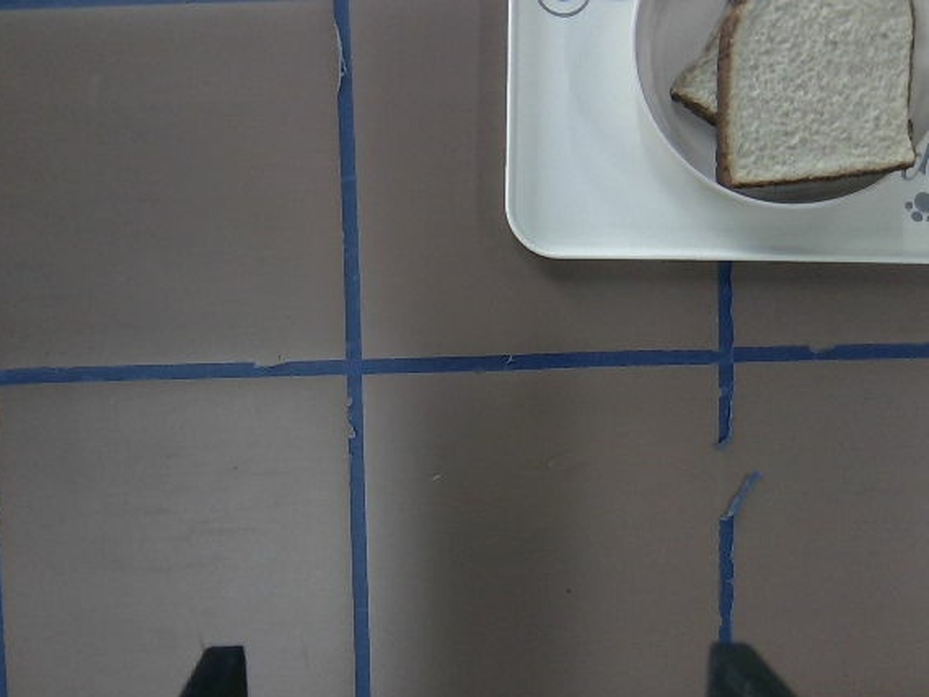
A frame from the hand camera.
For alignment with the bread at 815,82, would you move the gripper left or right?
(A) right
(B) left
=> (A) right
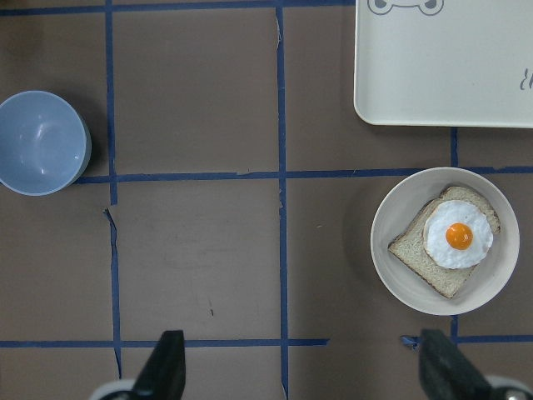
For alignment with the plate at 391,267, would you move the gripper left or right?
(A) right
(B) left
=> (A) right
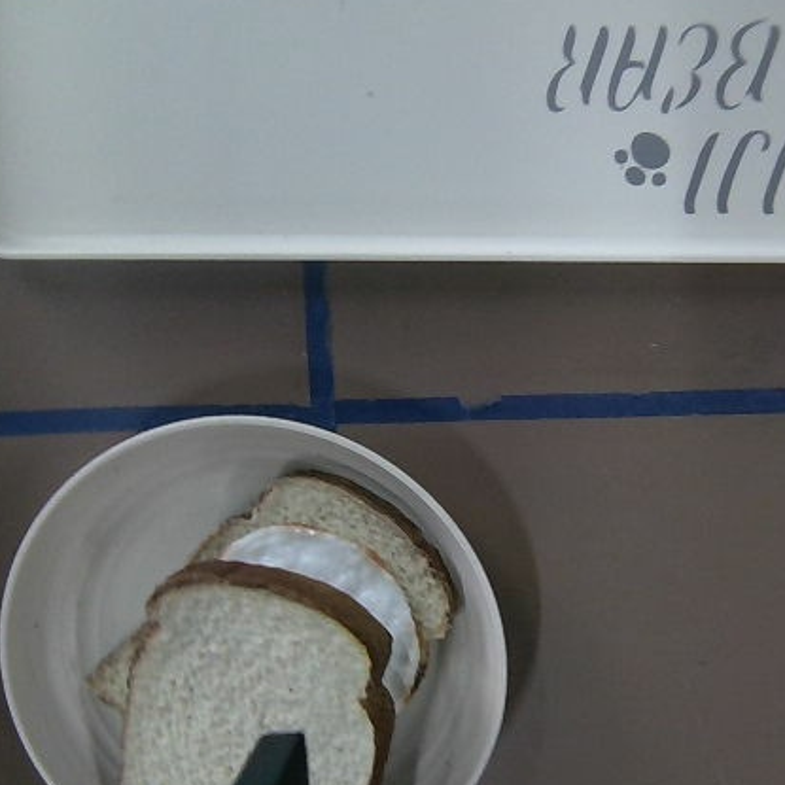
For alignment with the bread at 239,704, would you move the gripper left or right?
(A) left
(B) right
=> (A) left
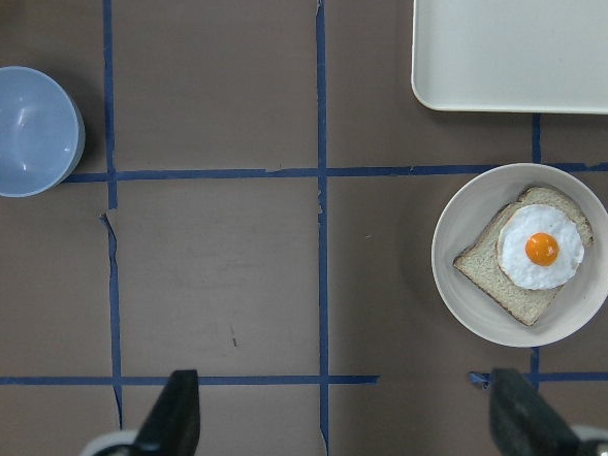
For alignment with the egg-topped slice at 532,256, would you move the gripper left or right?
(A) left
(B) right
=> (B) right
